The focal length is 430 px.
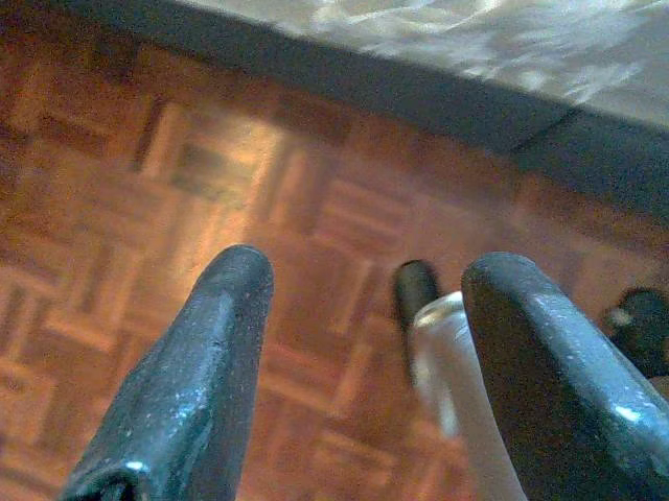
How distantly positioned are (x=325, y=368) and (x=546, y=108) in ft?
1.571

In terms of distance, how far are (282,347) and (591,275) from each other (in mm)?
497

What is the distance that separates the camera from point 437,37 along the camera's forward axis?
13.89 inches

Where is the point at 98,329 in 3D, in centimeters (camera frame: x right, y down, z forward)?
(-38.9, 13.6, 70.4)

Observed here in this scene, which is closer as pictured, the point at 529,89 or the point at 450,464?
the point at 529,89

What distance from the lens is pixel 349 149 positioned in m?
0.671

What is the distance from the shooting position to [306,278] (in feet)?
2.221

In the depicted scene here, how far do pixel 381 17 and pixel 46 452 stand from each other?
2.751ft

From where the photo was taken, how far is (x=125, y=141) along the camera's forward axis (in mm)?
703

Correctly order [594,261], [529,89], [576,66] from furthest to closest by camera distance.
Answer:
[594,261], [529,89], [576,66]

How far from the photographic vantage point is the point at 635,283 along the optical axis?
638 millimetres

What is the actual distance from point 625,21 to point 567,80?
0.275ft

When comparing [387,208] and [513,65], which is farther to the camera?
[387,208]

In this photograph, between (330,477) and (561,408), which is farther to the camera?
(330,477)

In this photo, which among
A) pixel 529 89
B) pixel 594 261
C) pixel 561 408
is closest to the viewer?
pixel 561 408

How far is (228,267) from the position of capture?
0.087 m

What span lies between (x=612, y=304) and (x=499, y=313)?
0.688 metres

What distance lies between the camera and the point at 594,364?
6.1 cm

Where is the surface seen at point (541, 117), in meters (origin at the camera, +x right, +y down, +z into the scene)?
(0.222, -0.138, 0.440)

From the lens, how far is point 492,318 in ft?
0.291

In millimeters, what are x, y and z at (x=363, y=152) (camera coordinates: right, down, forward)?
(49, -151, 669)

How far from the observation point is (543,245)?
2.128 ft

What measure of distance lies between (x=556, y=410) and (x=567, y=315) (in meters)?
0.016
